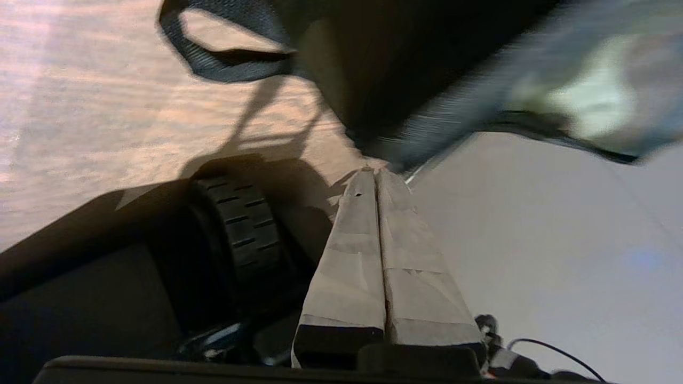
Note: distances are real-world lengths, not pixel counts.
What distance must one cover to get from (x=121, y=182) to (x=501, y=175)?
771 millimetres

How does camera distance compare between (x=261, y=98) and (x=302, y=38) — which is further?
(x=261, y=98)

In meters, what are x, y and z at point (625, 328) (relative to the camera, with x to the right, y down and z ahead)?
(0.570, 0.268, 0.683)

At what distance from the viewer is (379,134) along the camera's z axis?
140 millimetres

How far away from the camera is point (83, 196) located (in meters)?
0.33

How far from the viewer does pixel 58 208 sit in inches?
12.87

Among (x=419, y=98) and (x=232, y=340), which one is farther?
(x=232, y=340)

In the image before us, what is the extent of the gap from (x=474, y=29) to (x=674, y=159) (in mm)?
767

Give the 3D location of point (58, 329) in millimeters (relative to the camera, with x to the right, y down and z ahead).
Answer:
(-273, 131, 335)

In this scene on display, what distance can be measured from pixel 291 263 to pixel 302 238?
0.274ft

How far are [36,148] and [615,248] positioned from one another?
0.90 metres

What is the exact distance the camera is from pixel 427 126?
5.29 inches

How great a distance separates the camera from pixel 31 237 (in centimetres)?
34.2

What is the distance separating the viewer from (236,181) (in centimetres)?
39.8

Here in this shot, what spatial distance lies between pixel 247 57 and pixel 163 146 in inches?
4.92

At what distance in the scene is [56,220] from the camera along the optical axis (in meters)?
0.34

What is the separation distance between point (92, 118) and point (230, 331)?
20.9 centimetres

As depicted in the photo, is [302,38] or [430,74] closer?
[430,74]

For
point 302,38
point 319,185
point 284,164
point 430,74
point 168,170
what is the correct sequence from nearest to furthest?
point 430,74, point 302,38, point 168,170, point 284,164, point 319,185

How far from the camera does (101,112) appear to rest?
0.26 metres

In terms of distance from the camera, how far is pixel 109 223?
1.258 feet

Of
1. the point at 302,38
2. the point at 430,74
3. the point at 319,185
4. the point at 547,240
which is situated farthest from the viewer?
the point at 547,240

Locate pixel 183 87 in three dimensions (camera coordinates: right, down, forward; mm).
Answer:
(-129, -89, 285)
